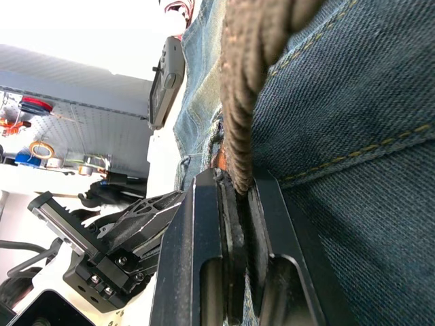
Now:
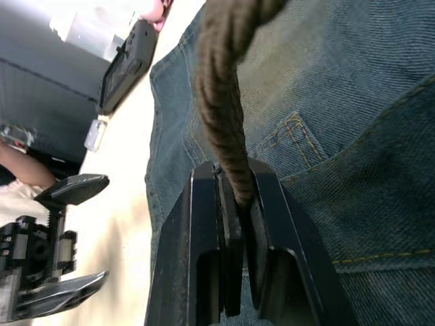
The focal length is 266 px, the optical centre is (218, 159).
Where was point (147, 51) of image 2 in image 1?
[178, 64]
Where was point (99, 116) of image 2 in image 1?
[154, 132]
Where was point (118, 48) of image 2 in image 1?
[155, 68]
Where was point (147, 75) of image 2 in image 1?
[183, 85]
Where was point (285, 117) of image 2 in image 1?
moved
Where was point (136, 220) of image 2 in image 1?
hidden
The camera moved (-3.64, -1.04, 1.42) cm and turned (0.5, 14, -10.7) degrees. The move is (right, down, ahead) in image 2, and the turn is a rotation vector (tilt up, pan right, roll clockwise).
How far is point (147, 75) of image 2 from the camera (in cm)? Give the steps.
In image 1: (183, 85)
Lens distortion: small
With the camera's turn undone = (183, 85) rotated by (-0.5, -14, 10.7) degrees = (129, 71)
Parallax in x = 129 - 147 = -18 px
Pixels from centre = 129 - 218 = -89 px
Depth = (focal length * move right - pixels from centre * move ahead) / parallax = (266 * (-3.64) - (-89) * 1.42) / (-18) = (-968.24 - (-126.38)) / (-18) = -841.86 / (-18) = 46.8 cm
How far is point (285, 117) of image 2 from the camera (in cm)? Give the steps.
In image 1: it moved, so can't triangulate
Depth ≈ 14.9 cm
